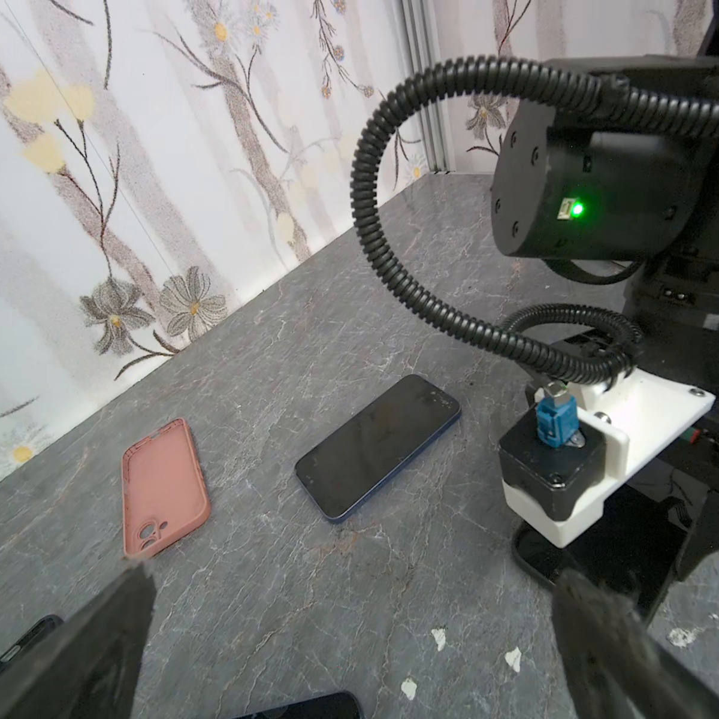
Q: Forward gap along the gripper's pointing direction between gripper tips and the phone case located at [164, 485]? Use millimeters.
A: 242 millimeters
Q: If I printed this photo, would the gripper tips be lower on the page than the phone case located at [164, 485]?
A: yes
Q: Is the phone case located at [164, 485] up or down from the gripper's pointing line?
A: down
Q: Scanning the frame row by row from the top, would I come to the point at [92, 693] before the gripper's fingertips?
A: no
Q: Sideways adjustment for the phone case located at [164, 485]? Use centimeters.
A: left 18.2 centimeters
